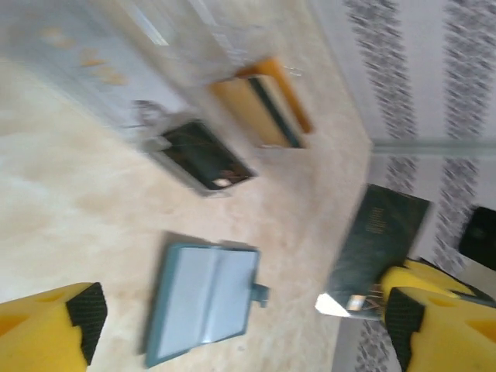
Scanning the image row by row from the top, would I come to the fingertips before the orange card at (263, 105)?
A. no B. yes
A
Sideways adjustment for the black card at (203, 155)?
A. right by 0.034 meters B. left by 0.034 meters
B
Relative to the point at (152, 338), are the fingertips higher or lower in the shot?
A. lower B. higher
B
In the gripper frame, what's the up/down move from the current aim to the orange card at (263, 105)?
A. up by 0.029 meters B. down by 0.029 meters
A
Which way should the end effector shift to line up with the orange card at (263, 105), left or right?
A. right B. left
A
